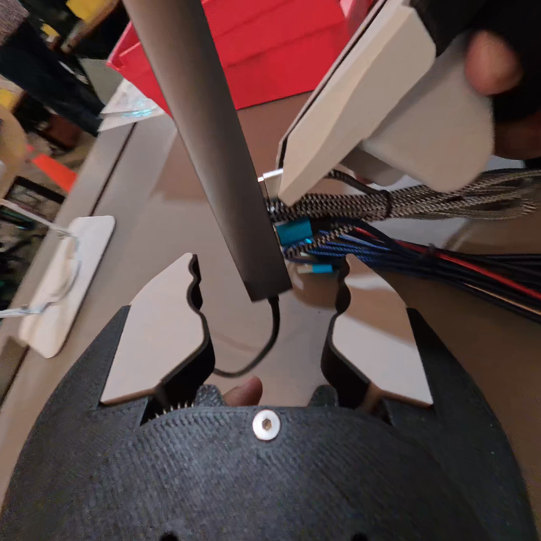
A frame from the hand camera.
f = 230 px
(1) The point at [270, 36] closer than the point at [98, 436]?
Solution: no
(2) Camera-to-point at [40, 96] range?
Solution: around 1.39 m
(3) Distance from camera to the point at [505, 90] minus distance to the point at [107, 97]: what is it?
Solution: around -1.96 m
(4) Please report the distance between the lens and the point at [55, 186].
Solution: around 3.11 m
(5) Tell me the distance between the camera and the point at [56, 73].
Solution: around 1.37 m
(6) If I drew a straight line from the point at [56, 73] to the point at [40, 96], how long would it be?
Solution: around 0.17 m
